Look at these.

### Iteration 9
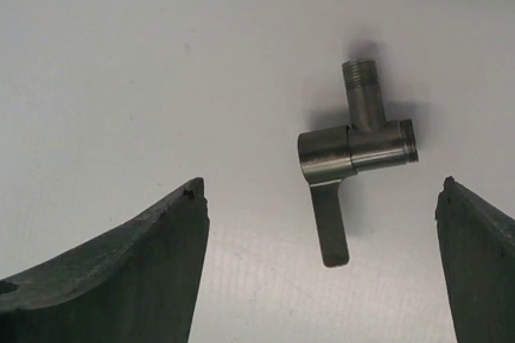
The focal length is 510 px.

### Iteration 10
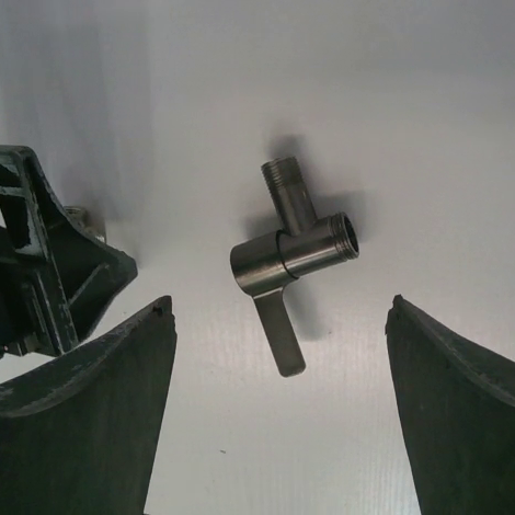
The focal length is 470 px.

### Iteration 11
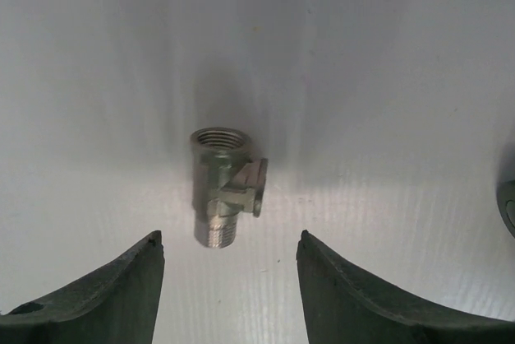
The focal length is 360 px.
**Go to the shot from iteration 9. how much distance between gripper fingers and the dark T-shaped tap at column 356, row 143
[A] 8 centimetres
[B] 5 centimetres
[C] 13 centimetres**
[C]

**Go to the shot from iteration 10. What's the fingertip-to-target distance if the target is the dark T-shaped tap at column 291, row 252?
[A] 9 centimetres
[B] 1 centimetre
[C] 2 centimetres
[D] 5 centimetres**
[A]

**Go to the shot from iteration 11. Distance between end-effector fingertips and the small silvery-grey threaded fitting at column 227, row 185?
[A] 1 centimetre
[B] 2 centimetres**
[B]

